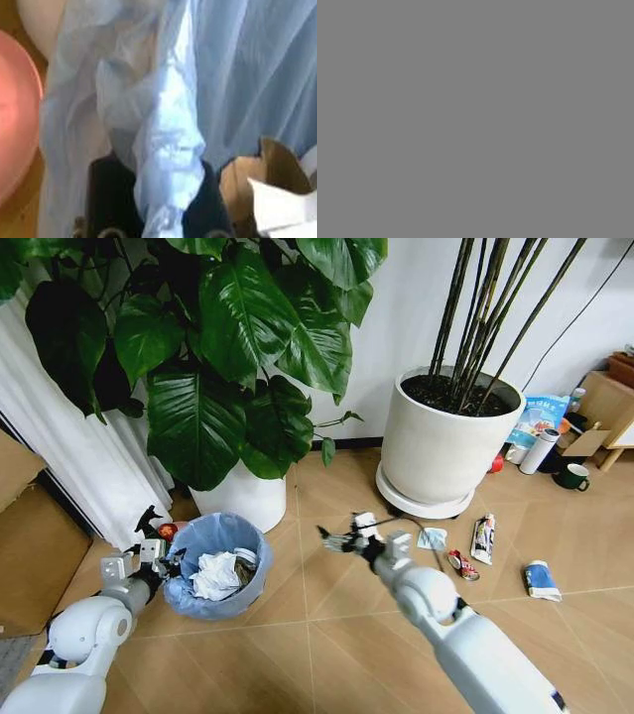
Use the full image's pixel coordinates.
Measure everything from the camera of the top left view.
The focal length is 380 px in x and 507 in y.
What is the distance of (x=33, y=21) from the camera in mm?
463

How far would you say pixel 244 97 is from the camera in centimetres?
23.1

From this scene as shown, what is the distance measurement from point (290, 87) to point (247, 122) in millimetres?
28

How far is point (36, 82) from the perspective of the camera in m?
0.446

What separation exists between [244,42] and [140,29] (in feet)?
0.362

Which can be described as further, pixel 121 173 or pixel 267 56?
pixel 267 56

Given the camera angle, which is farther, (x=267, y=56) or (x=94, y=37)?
(x=267, y=56)

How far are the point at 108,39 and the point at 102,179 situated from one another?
3.7cm

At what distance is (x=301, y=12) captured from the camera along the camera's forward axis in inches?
8.16

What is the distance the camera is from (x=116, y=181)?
0.119 m

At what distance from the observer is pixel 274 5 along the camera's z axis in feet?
0.677

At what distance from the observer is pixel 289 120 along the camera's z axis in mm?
243

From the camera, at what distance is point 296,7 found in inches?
8.11

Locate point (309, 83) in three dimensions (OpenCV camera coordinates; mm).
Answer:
(87, -15, 236)

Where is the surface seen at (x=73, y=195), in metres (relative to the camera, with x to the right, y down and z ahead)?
(-0.034, 0.023, 0.149)
